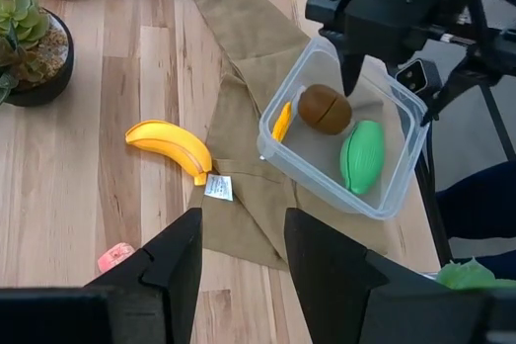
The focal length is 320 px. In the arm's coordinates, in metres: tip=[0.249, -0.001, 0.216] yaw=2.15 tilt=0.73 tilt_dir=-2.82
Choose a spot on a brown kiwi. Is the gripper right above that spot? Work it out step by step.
Brown kiwi: at (324, 108)
Going straight down, the gripper lands at: (181, 266)
Gap right in the picture ≈ 0.161 m
Gap up in the picture ≈ 0.181 m
Picture right, in the arm's axes = (cos(yaw), sin(yaw)) = (cos(2.15), sin(2.15)) = (-0.547, 0.837)
Picture up, in the arm's axes = (-sin(yaw), cos(yaw)) = (-0.837, -0.547)
Move = gap right × picture right + gap up × picture up = 0.161 × (-0.547, 0.837) + 0.181 × (-0.837, -0.547) = (-0.240, 0.036) m
Goal = tip + move = (0.249, -0.001) + (-0.240, 0.036) = (0.009, 0.035) m
Length of the move = √((-0.240)² + 0.036²) = 0.243 m
Lined up (within 0.02 m)? 0.243 ≥ 0.02, so no
